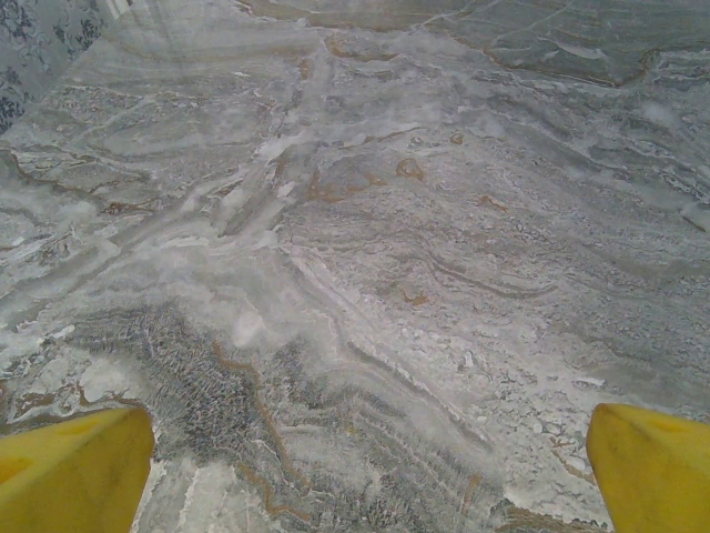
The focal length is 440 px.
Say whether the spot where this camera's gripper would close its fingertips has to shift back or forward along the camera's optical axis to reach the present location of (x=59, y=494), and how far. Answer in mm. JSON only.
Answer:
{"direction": "back", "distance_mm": 25}

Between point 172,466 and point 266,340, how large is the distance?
51mm

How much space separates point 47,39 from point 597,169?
390 mm

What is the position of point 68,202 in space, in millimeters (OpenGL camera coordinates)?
(-145, 32, -214)

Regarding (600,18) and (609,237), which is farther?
(600,18)

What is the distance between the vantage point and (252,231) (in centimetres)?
19.6

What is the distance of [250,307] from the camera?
173 mm

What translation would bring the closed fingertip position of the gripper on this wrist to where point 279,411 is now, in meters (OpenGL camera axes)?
(-0.029, -0.014, -0.055)

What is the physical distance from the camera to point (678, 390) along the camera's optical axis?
14.5 cm

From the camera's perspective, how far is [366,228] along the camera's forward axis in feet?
0.64

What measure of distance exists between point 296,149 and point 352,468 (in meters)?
0.16

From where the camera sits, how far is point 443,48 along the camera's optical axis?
0.28 m

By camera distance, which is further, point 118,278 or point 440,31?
point 440,31

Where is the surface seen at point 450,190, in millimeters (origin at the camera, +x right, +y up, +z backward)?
(43, 36, -205)

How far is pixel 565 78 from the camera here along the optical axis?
0.840ft

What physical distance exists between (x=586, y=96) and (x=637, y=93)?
0.094 feet

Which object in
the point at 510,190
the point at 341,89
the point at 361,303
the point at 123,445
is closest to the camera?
the point at 123,445

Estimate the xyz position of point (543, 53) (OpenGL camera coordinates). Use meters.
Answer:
(0.116, 0.135, -0.273)

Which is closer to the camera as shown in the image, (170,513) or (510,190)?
(170,513)

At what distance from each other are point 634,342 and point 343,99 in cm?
19.3

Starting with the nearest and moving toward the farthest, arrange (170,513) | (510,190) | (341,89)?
(170,513) < (510,190) < (341,89)

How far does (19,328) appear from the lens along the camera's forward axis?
172 millimetres

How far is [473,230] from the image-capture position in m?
0.19

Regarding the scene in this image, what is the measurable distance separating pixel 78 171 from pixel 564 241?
9.56 inches

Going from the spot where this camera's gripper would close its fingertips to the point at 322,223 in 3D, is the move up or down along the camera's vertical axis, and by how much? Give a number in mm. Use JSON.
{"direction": "up", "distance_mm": 55}

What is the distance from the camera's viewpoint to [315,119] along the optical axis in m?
0.24

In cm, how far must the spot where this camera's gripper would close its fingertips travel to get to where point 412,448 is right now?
5.3
